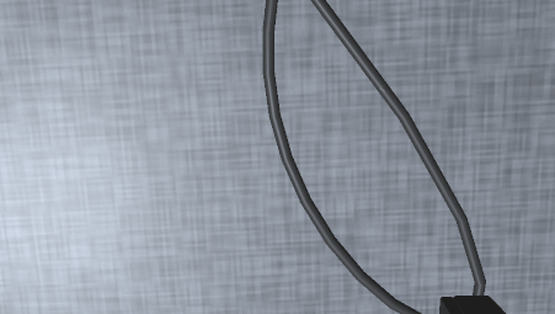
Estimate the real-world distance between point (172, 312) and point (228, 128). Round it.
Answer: Around 6 centimetres.
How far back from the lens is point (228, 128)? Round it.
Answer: Somewhere near 22 centimetres.
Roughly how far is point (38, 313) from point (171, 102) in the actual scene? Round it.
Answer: Looks like 8 centimetres.
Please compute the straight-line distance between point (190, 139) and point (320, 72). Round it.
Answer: Roughly 4 centimetres in a straight line.
